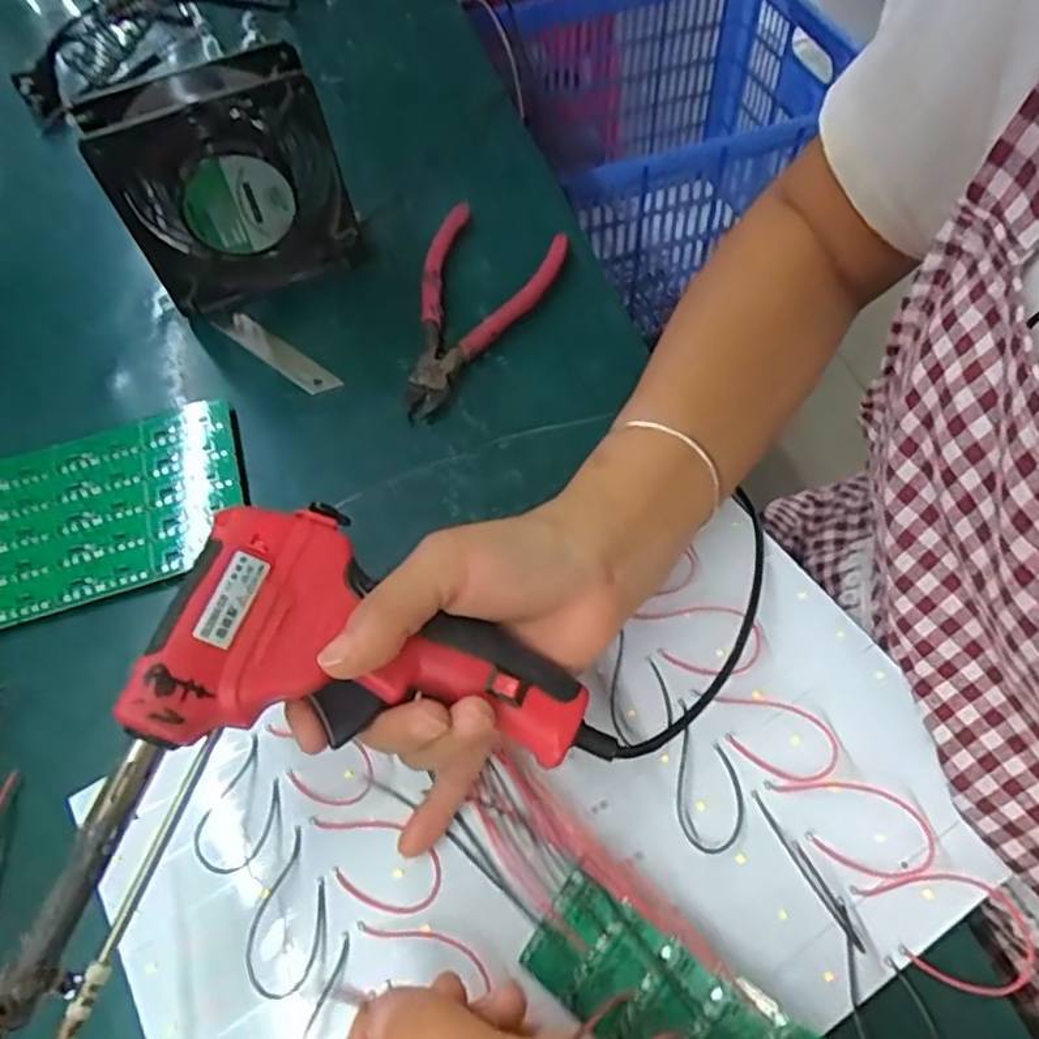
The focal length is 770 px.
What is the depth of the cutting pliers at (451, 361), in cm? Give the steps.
Opposite edges: (566, 234), (412, 419)
True size across the line of sight ≈ 14.3 cm
Size in pixels = sqrt((566 - 412)^2 + (419 - 234)^2) = 241 px
Distance from the camera = focal length * true size / size in pixels = 770 * 14.3 / 241 = 45.7 cm
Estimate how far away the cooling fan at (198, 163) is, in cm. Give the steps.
Opposite edges: (175, 71), (251, 299)
True size across the line of sight ≈ 13.9 cm
Size in pixels = sqrt((251 - 175)^2 + (299 - 71)^2) = 240 px
Distance from the camera = focal length * true size / size in pixels = 770 * 13.9 / 240 = 44.6 cm
